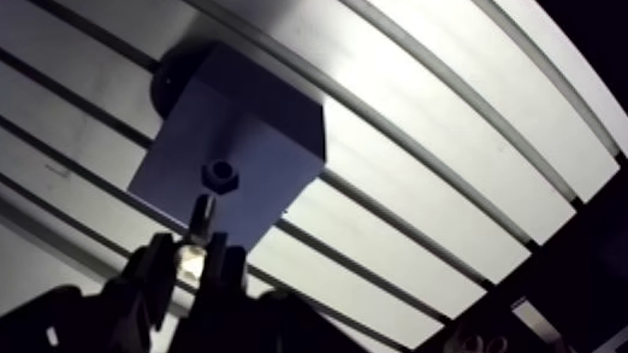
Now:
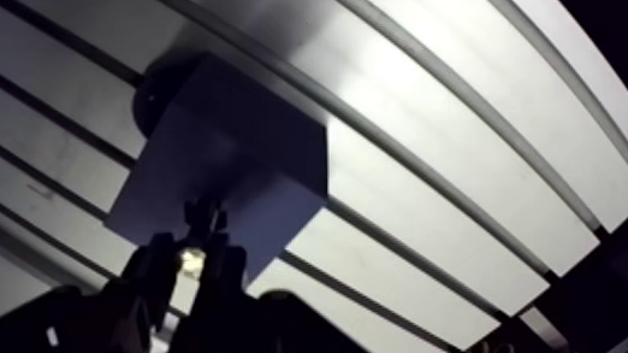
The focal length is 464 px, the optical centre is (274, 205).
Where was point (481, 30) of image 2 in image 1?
[457, 18]
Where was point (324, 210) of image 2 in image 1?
[318, 180]
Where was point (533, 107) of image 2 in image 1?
[507, 86]
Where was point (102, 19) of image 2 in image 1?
[122, 11]
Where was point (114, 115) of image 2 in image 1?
[132, 98]
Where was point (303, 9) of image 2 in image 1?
[301, 1]
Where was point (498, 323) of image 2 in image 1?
[485, 291]
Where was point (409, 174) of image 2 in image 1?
[397, 147]
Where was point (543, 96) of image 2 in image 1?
[515, 76]
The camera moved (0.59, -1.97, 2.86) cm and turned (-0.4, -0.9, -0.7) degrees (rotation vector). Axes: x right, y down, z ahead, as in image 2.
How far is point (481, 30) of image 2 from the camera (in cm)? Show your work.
Match in image 1: (457, 18)
Lens distortion: too large to triangulate
Depth ≈ 20.3 cm
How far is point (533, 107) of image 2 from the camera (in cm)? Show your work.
Match in image 1: (507, 86)
Lens distortion: too large to triangulate
Depth ≈ 22.2 cm
